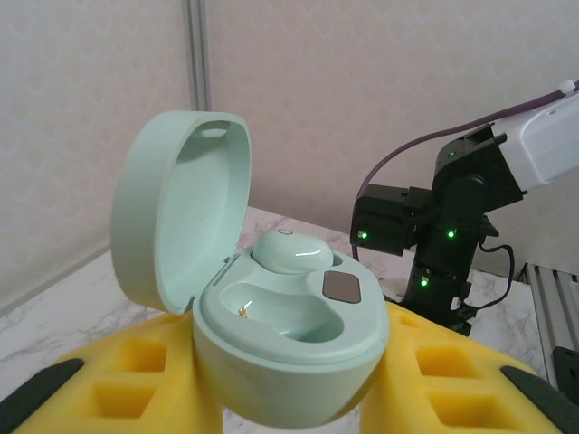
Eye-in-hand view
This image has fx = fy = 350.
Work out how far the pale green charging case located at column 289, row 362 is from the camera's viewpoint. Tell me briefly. Its depth is about 5.5 cm.
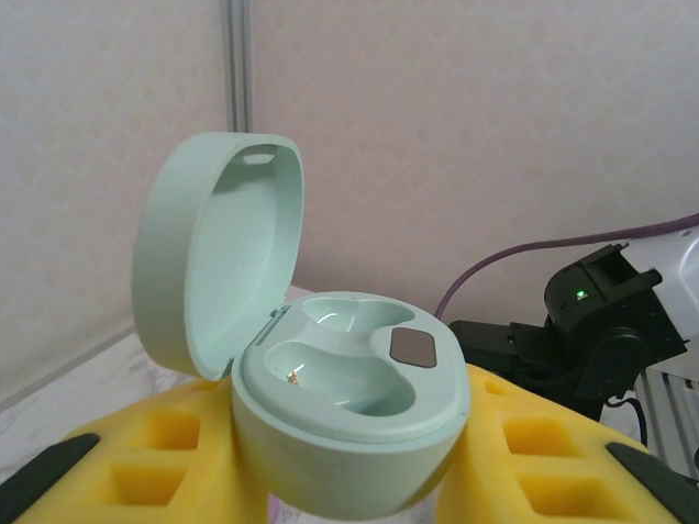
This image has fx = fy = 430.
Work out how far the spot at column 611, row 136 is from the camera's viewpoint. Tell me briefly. Its depth is about 56.4 cm.
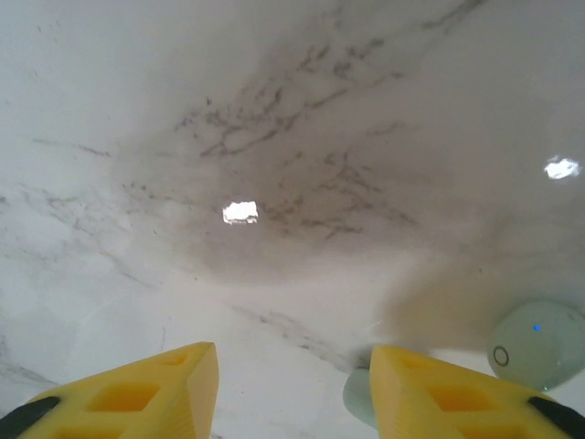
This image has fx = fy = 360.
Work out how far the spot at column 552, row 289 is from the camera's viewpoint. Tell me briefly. Its depth is about 7.6 cm.
